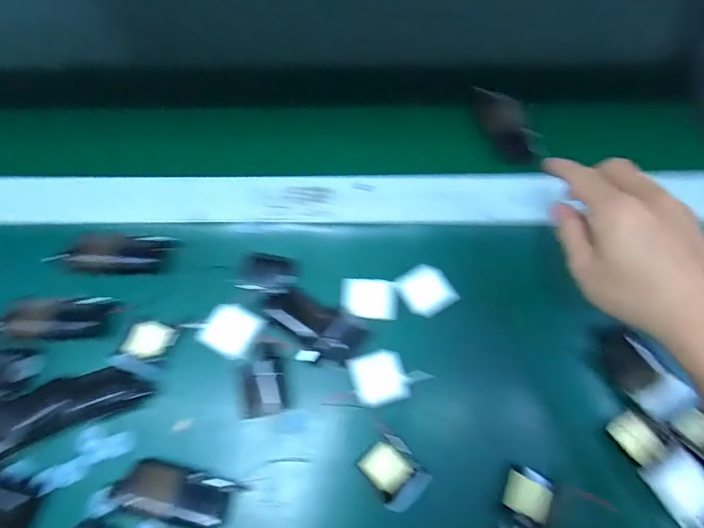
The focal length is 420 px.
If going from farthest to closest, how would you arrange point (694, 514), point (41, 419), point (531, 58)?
point (531, 58)
point (41, 419)
point (694, 514)

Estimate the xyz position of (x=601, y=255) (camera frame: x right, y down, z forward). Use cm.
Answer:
(15.7, -0.5, 26.1)

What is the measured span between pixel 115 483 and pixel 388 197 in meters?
0.329

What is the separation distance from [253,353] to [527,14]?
1041 mm

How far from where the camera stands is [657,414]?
12.43 inches

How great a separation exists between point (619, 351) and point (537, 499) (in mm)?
131

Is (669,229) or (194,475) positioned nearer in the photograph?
(669,229)

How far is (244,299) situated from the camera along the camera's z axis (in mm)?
353

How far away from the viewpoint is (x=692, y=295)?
230 mm

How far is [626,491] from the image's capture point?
315 millimetres

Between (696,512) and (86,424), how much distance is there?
18.28 inches

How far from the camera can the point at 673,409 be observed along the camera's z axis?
312 mm

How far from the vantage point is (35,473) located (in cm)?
32.7

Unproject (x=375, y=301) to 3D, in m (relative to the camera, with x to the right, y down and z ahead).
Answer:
(0.020, 0.032, 0.357)

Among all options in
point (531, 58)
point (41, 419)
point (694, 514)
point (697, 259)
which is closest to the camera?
point (697, 259)

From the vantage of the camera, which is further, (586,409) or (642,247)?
(586,409)

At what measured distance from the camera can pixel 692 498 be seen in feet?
0.980

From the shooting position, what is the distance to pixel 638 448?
0.317 meters

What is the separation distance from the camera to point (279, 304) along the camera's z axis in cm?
35.3

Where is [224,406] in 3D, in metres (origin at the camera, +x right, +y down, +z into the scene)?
(-0.105, 0.118, 0.341)

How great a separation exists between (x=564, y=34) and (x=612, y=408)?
3.150 ft

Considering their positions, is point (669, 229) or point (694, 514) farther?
point (694, 514)

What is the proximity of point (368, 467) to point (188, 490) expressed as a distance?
13.5 cm
